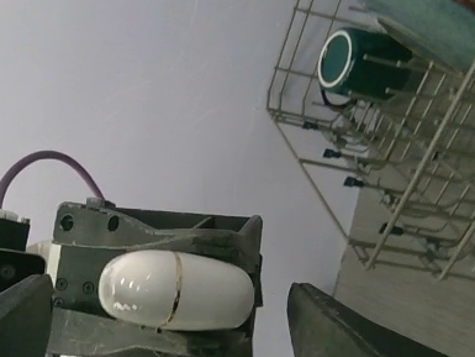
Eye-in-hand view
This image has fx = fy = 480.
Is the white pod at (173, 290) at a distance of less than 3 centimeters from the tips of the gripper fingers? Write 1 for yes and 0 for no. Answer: 1
